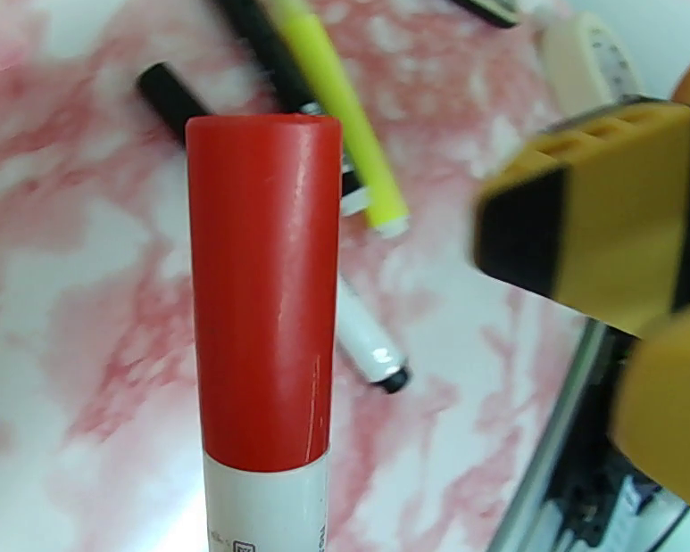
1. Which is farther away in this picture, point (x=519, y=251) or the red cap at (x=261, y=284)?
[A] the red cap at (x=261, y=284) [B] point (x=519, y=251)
B
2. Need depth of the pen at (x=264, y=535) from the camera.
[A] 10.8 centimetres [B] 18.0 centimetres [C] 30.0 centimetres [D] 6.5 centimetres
D
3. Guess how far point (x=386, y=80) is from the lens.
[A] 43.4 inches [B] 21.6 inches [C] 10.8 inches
C
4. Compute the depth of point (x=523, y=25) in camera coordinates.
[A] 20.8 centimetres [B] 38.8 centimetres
B
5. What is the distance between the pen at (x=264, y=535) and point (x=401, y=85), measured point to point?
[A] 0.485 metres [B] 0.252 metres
B
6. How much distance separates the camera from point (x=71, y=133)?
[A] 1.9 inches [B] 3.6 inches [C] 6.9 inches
C
